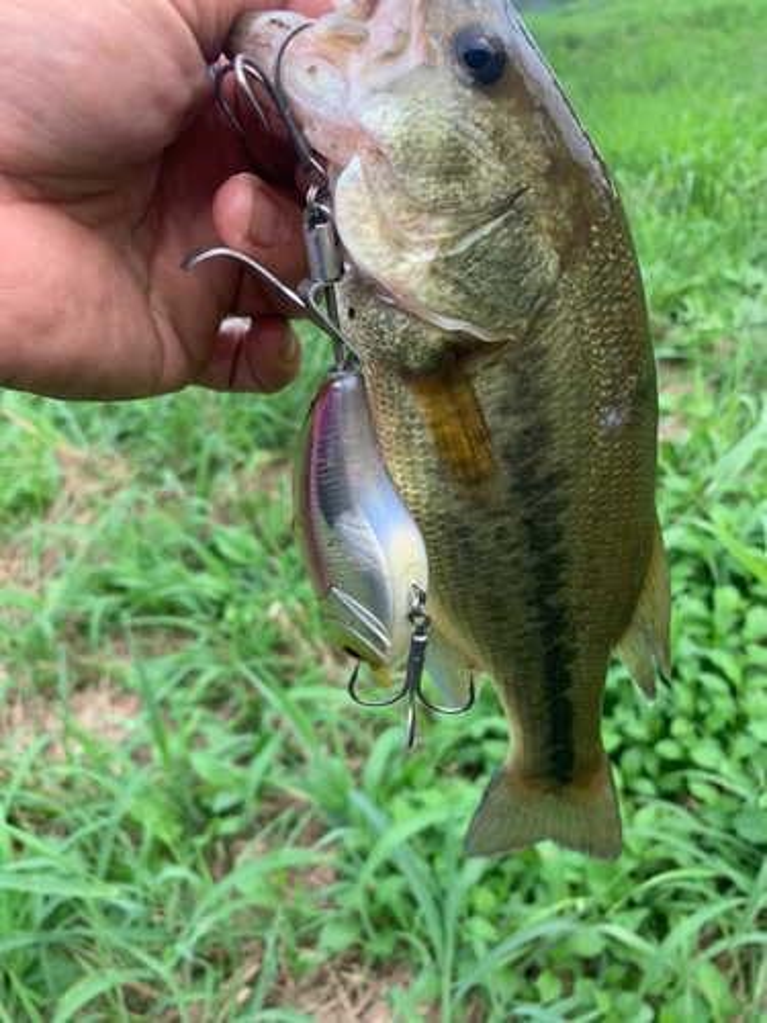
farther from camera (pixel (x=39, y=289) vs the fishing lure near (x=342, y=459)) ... pixel (x=39, y=289)
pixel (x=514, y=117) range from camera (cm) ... 19
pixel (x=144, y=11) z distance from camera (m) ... 0.21
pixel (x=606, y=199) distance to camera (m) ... 0.20
